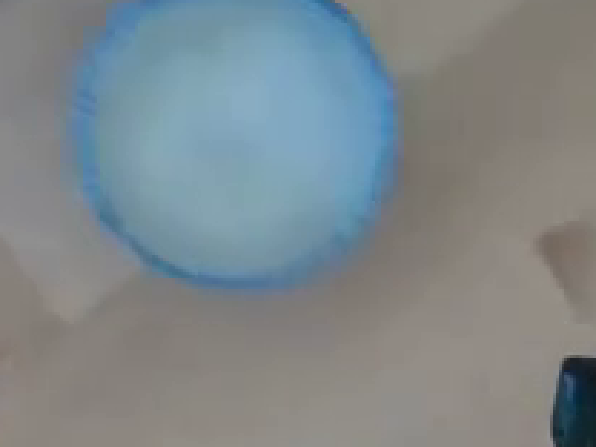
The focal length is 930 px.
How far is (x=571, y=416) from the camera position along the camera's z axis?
0.350 feet

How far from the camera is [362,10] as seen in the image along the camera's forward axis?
8.07 inches

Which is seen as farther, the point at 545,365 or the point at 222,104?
the point at 545,365

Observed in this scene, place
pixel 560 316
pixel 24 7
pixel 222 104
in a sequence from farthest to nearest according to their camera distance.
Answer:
pixel 560 316 → pixel 24 7 → pixel 222 104

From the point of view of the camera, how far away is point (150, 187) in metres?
0.174

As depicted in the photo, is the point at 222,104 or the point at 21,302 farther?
the point at 21,302

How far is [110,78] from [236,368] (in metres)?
0.078

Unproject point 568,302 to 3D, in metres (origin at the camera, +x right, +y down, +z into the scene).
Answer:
(0.061, 0.018, 0.220)

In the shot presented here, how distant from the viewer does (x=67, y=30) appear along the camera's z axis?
0.199 meters

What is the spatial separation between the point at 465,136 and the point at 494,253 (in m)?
0.028

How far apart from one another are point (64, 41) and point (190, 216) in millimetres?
54

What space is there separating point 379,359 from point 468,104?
61 millimetres

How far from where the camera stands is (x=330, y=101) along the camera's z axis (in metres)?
0.173

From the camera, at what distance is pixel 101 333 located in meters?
0.210

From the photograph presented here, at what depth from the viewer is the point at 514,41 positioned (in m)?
0.210

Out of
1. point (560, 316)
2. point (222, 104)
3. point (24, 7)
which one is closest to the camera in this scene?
point (222, 104)

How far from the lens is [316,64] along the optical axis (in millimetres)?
172

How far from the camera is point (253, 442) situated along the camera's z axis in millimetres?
218

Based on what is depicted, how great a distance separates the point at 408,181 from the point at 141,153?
0.218 ft

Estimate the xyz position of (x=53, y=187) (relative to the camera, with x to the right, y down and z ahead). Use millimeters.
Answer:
(-55, -8, 204)

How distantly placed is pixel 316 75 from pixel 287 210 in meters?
0.026

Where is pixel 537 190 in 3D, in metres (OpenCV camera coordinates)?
(0.053, -0.007, 0.215)

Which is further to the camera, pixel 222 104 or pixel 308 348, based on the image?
pixel 308 348
